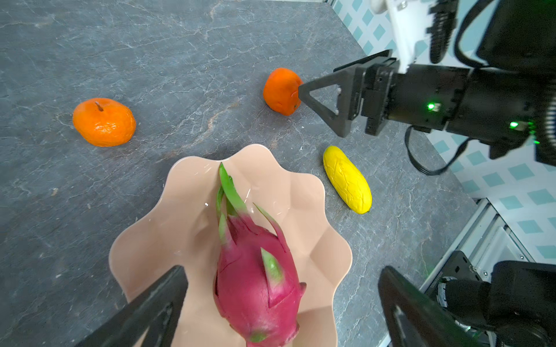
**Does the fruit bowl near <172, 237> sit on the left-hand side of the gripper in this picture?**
yep

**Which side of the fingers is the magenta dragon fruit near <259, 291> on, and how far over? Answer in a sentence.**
Taken left-right from the claw, the magenta dragon fruit near <259, 291> is located 1.7 cm left.

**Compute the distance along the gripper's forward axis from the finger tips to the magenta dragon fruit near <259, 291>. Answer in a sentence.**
In the gripper's forward direction, the gap from the tips to the magenta dragon fruit near <259, 291> measures 5.0 cm.

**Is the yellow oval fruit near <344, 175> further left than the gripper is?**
nope

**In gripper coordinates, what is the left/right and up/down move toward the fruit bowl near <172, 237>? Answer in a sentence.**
It's 12.1 cm left and 7.8 cm down in the gripper's frame.

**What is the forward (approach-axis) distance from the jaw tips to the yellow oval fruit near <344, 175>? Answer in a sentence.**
Looking down the gripper's axis, the fingertips are behind the yellow oval fruit near <344, 175> by 22.6 cm.

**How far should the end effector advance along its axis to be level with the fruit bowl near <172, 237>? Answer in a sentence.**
Only counting the approach direction, the fruit bowl near <172, 237> is forward of the fingertip plane by 10.5 cm.

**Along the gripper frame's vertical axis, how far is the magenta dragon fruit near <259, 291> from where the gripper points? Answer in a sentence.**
The up/down move of the end effector in its own frame that lines it up with the magenta dragon fruit near <259, 291> is 8.4 cm down.

